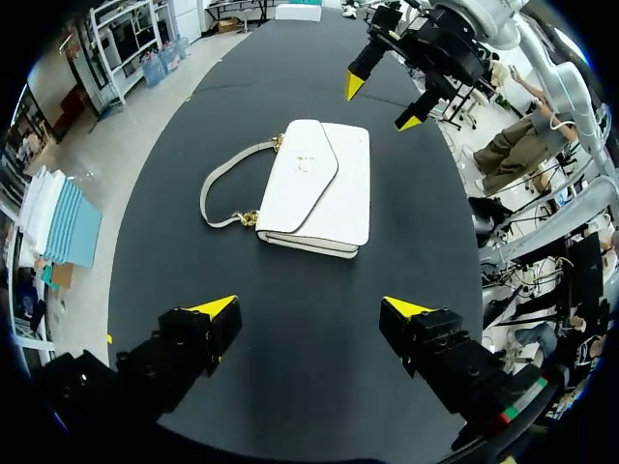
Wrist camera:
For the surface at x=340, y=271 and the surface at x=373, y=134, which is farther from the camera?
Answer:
the surface at x=373, y=134
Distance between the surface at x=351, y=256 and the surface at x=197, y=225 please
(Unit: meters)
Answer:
0.237 metres
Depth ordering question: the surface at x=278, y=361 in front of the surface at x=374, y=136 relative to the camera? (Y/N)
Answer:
Y
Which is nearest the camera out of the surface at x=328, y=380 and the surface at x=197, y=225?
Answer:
the surface at x=328, y=380
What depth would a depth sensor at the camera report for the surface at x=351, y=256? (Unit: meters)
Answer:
0.283 metres
